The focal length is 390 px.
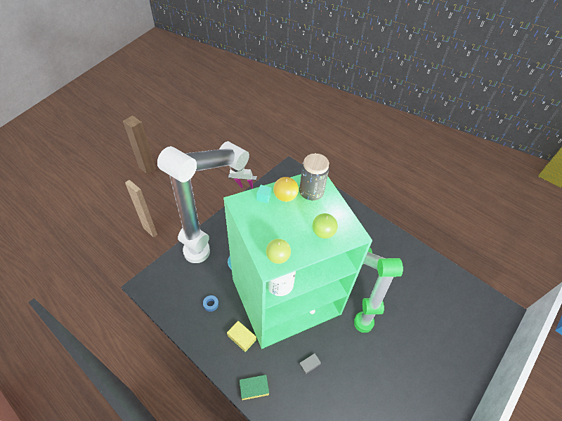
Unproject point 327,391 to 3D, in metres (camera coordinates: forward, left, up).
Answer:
(1.363, -0.163, -0.633)

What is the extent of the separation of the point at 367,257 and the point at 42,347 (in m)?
2.101

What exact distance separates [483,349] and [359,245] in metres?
0.789

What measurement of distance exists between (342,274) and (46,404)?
1.938 meters

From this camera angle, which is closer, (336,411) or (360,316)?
(336,411)

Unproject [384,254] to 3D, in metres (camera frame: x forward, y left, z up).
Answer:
(1.719, -0.458, -0.194)

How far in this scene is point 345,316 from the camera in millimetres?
1533

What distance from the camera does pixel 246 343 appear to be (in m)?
1.411

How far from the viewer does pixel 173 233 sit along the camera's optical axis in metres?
2.863

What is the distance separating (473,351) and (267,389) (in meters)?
0.789

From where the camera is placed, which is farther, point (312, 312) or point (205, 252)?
point (205, 252)

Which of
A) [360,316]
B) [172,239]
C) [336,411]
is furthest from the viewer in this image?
[172,239]

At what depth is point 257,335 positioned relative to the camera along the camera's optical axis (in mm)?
1431

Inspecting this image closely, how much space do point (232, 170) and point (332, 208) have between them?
0.560 m

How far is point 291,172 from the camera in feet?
6.557

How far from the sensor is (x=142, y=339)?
93.71 inches

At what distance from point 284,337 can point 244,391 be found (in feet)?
0.797

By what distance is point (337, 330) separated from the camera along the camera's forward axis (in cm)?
149.7

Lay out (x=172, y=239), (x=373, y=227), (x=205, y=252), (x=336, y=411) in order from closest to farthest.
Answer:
1. (x=336, y=411)
2. (x=205, y=252)
3. (x=373, y=227)
4. (x=172, y=239)

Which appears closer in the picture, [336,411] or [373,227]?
[336,411]

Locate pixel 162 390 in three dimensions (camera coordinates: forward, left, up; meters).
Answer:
(2.209, 0.671, -1.022)

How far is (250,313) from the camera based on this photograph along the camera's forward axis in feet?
4.682

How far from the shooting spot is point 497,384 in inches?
52.21
